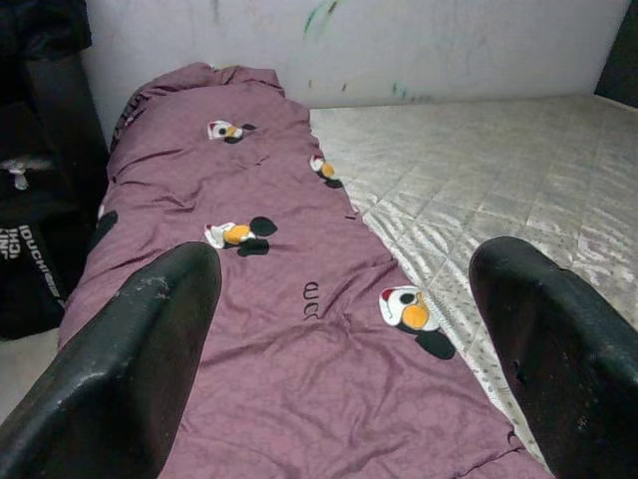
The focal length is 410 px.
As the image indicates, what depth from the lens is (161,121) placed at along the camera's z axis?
1051 millimetres

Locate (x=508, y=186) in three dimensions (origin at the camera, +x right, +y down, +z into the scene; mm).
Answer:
(437, -123, 950)

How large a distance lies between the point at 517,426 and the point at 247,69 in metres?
1.180

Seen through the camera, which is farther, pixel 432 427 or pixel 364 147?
pixel 364 147

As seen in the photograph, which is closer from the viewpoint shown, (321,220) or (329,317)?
(329,317)

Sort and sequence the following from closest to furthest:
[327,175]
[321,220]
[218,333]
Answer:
[218,333]
[321,220]
[327,175]

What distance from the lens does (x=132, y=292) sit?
72 mm

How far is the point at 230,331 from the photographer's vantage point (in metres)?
0.537

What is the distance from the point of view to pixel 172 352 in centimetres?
7.4

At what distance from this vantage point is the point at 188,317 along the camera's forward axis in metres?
0.082

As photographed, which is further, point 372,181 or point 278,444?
point 372,181

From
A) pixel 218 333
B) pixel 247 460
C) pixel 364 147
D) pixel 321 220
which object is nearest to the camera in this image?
pixel 247 460

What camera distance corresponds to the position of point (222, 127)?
1082mm

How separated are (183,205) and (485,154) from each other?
801mm

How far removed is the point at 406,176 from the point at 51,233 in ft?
2.843

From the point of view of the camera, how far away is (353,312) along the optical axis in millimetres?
571

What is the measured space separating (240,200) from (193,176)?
0.483 ft

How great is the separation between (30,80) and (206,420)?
0.839 metres

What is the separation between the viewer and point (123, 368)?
59 mm

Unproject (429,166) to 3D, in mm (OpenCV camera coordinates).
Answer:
(271, -184, 1029)

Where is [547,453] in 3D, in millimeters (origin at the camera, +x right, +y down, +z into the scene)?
(41, 39, 73)

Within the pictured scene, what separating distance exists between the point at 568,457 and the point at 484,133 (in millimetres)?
1314

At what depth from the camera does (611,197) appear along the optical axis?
92.1cm
